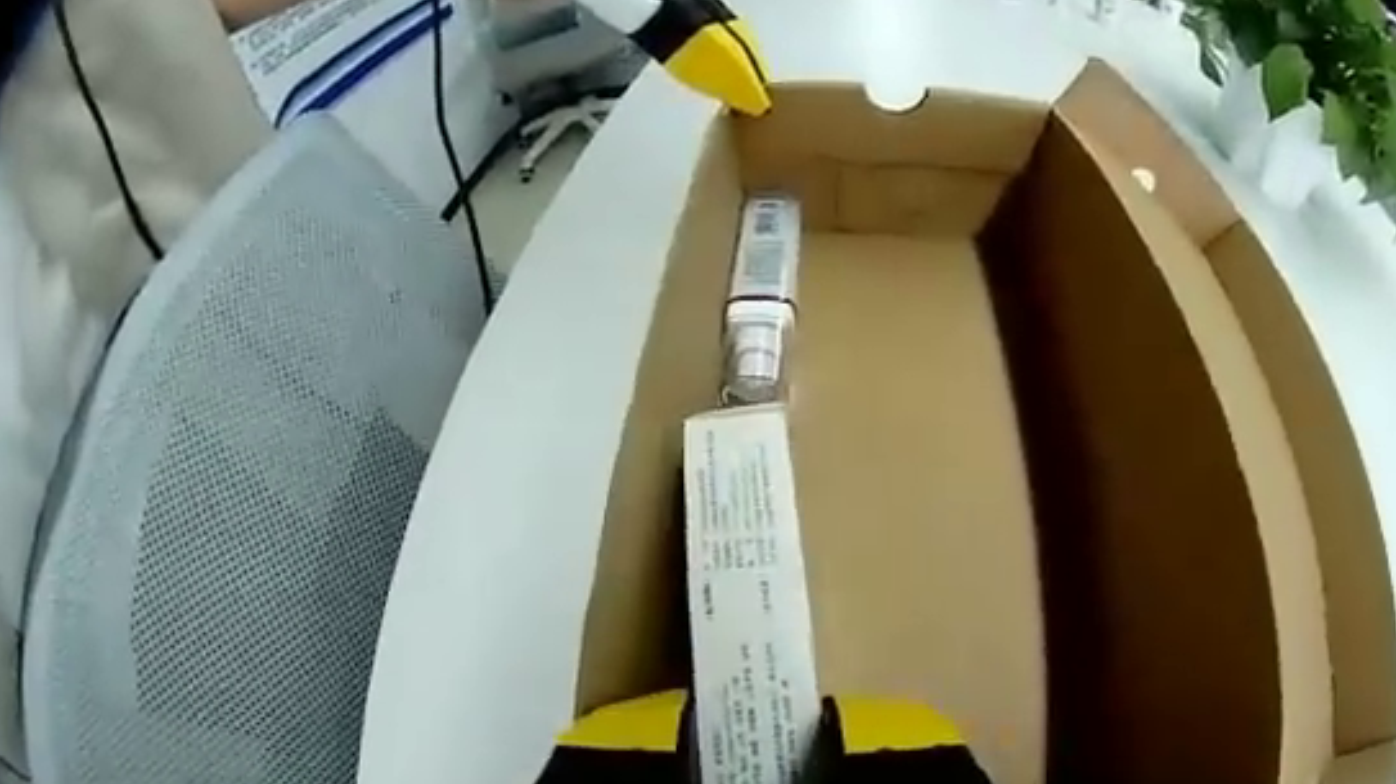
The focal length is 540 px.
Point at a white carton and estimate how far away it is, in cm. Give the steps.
Location: (744, 551)
Opposite edges: (693, 650), (811, 642)
Size in pixels = sqrt((811 - 693)^2 + (650 - 642)^2) = 118 px
Real size ≈ 2.5 cm
Distance from the camera = focal length * real size / size in pixels = 540 * 2.5 / 118 = 11.4 cm
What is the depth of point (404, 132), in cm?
128.1
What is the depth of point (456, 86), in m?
1.423
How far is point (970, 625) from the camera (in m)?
0.171
